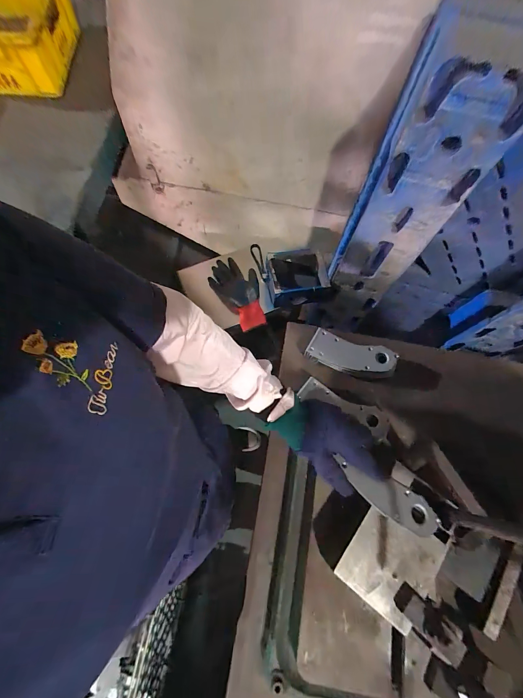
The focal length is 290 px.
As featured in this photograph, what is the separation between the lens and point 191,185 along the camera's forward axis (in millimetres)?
779

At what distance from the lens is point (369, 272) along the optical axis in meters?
0.700

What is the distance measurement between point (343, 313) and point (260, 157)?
45.0 centimetres

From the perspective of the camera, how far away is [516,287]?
29.84 inches

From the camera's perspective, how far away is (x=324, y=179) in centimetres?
70.5

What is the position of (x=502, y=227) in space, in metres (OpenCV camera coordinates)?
(0.521, -0.262, 0.635)

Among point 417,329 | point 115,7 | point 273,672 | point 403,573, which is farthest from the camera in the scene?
point 417,329

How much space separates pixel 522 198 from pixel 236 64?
572 mm

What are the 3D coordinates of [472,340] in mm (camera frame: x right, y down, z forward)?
(597, -23, 831)

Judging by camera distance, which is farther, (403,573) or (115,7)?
(115,7)

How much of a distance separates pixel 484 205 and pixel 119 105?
782 mm

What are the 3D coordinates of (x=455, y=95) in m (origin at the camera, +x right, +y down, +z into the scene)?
(0.238, -0.310, 0.360)

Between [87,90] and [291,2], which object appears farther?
[87,90]

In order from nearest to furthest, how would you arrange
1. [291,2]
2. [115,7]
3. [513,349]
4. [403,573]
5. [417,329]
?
[291,2]
[403,573]
[115,7]
[513,349]
[417,329]

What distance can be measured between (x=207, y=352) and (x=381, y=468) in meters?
0.308

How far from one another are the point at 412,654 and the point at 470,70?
0.790m

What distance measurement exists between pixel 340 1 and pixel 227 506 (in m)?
0.786

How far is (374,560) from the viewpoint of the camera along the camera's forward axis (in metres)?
0.411

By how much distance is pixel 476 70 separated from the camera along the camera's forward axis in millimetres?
338

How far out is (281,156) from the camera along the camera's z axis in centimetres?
66.3

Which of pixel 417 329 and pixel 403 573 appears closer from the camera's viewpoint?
pixel 403 573

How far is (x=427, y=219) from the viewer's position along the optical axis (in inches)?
20.91

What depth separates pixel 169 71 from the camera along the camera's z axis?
1.869 ft
